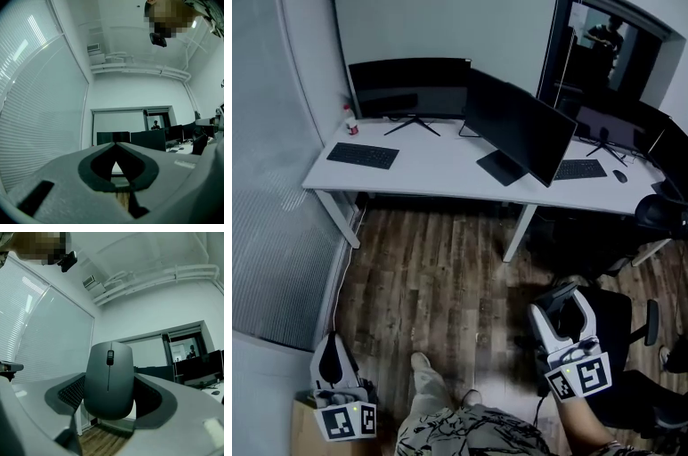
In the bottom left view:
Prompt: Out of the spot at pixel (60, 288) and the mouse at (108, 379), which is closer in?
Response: The mouse at (108, 379).

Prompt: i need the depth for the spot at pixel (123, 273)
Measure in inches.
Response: 52.2 inches.

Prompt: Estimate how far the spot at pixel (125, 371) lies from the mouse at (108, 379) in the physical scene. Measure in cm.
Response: 2.5 centimetres.

